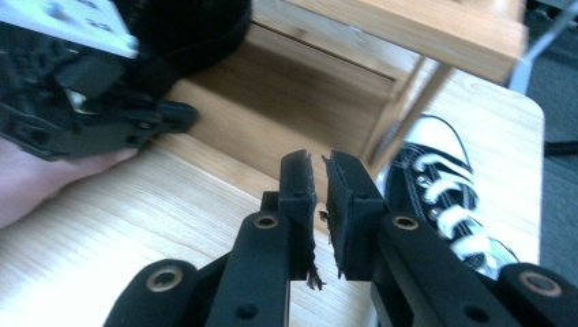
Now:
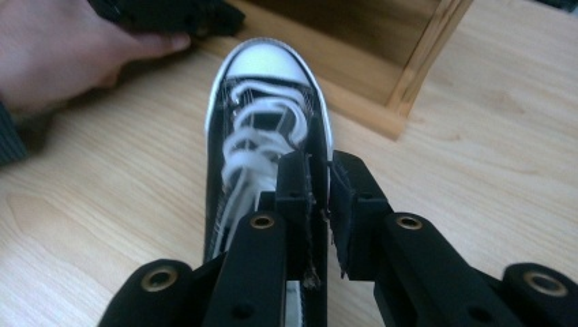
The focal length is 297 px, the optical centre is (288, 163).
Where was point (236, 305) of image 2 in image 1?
on the gripper
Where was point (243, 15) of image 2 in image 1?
[196, 110]
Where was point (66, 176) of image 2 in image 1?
out of view
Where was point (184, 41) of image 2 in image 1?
[130, 152]
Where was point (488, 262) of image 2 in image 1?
out of view
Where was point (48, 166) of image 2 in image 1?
out of view
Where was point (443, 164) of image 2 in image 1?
hidden
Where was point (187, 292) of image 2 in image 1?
on the gripper
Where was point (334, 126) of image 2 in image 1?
hidden
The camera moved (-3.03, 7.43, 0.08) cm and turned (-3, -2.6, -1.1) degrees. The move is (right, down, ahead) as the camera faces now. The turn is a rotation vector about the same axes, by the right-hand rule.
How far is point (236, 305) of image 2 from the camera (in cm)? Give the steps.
Same point in image 1: it moves with the camera, so can't triangulate
Estimated depth ≈ 4.9 cm
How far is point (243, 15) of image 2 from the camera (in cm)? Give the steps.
Same point in image 1: (196, 110)
Lens distortion: small
With the camera's turn undone = (196, 110) rotated by (3, 2.6, 1.1) degrees = (211, 93)
Disparity in y = 93 − 15 = 78 px
Pixels from centre = 93 − 163 = -70 px
Depth = (focal length × move down − pixels from centre × move ahead) / disparity = (297 × 7.43 − (-70) × 0.08) / 78 = (2206.71 − (-5.6)) / 78 = 2212.31 / 78 = 28.4 cm
